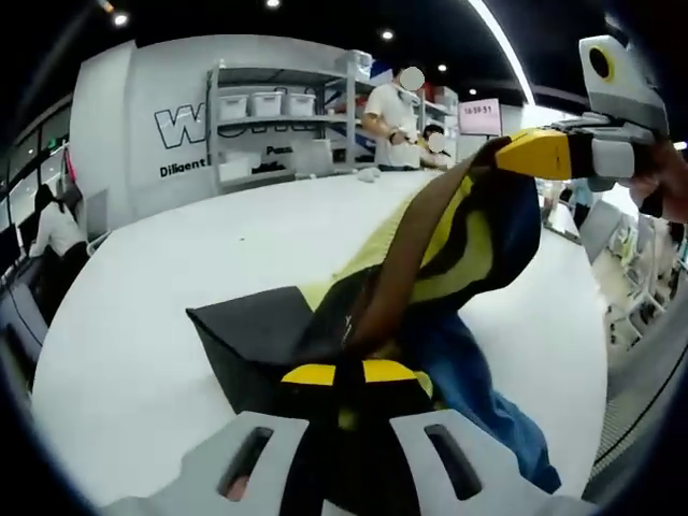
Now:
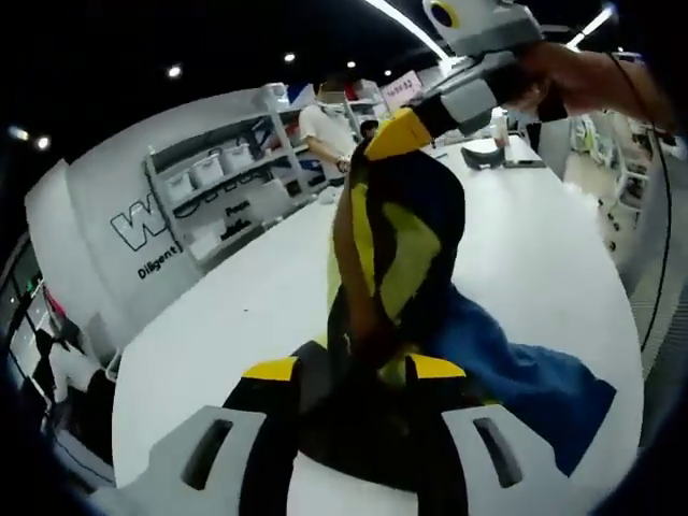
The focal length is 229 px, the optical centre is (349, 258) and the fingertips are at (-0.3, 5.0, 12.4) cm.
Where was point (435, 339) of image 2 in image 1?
[420, 349]
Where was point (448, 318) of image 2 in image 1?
[437, 334]
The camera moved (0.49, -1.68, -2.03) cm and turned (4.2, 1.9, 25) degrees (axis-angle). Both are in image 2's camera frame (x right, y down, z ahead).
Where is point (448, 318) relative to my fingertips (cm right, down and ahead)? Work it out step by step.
Same point in image 1: (437, 334)
Lens distortion: too large to triangulate
Depth: about 17.3 cm
Right of the camera: about 8.3 cm
Down from the camera: about 5.1 cm
From the fingertips = (right, down, depth) - fingertips = (8.3, 5.1, 17.3) - (-0.3, 5.0, 12.4) = (8.6, 0.1, 4.9) cm
Between the fingers? no
